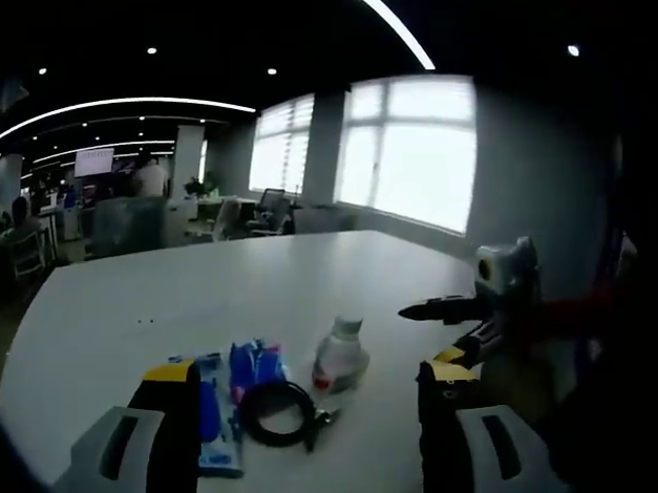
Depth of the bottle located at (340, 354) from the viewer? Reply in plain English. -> The bottle located at (340, 354) is at a depth of 28.8 centimeters.
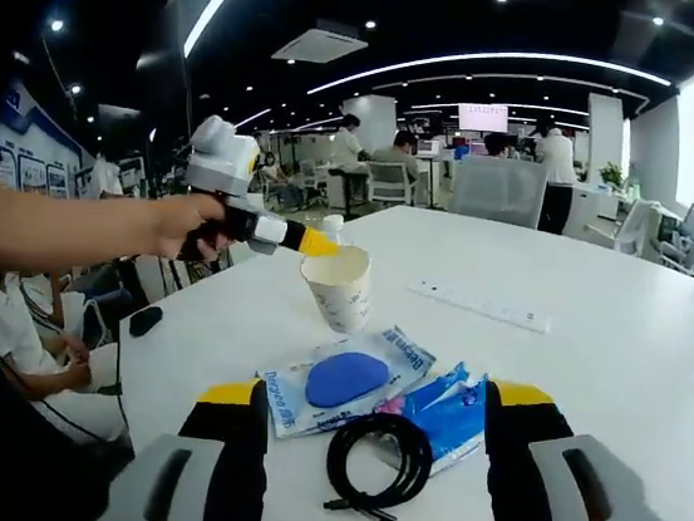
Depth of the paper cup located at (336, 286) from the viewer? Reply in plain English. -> The paper cup located at (336, 286) is at a depth of 25.1 centimeters.
